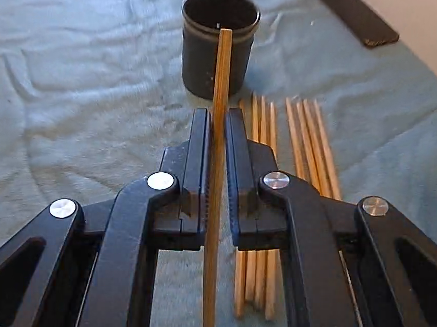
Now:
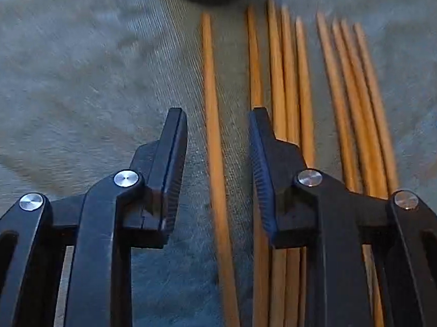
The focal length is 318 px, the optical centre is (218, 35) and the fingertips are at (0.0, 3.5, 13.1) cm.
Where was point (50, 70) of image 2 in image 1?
[125, 137]
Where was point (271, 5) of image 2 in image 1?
[254, 97]
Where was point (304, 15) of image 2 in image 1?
[276, 101]
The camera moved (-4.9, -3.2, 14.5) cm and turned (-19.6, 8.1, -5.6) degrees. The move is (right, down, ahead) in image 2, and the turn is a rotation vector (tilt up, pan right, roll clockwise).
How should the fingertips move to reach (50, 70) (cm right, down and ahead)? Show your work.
Match in image 1: (125, 137)
Lens distortion: too large to triangulate
Depth by eye: about 15.9 cm
Right of the camera: about -9.4 cm
Down from the camera: about 2.0 cm
From the fingertips = (right, down, depth) - fingertips = (-9.4, 2.0, 15.9) - (0.0, 3.5, 13.1) = (-9.4, -1.5, 2.8) cm
Between the fingers? no
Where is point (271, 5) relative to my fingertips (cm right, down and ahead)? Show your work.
Match in image 1: (254, 97)
Lens distortion: small
With the camera's turn undone = (254, 97) rotated by (19.6, -8.1, 5.6) degrees = (208, -12)
Disparity in x = 208 - 271 = -63 px
Pixels from centre = 208 - 218 = -10 px
Depth = (focal length * move right - pixels from centre * move ahead) / disparity = (318 * (-4.9) - (-10) * 14.5) / (-63) = (-1558.2 - (-145)) / (-63) = -1413.2 / (-63) = 22.4 cm
Right of the camera = (x - centre x) * depth / focal length = (271 - 218) * 22.4 / 318 = 3.7 cm
Down from the camera = (y - centre y) * depth / focal length = (5 - 35) * 22.4 / 318 = -2.1 cm
From the fingertips = (right, down, depth) - fingertips = (3.7, -2.1, 22.4) - (0.0, 3.5, 13.1) = (3.7, -5.6, 9.3) cm
Between the fingers? no
